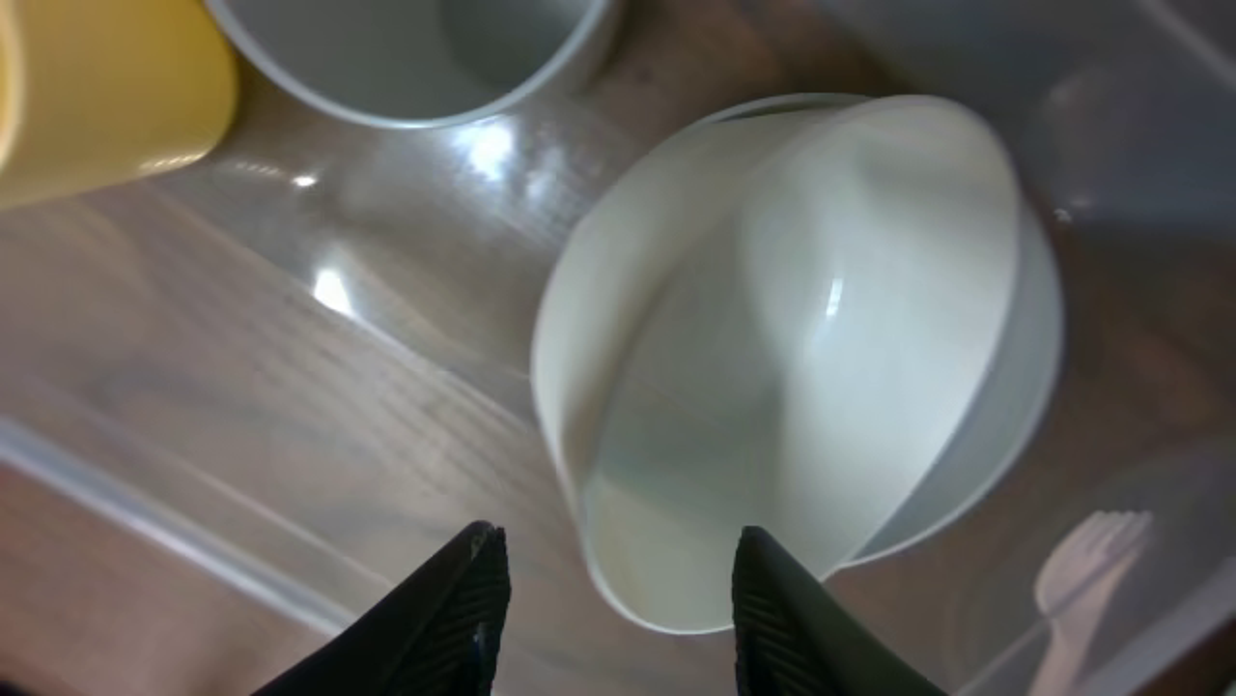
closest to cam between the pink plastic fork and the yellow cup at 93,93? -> the yellow cup
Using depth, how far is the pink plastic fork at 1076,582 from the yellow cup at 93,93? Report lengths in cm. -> 33.6 cm
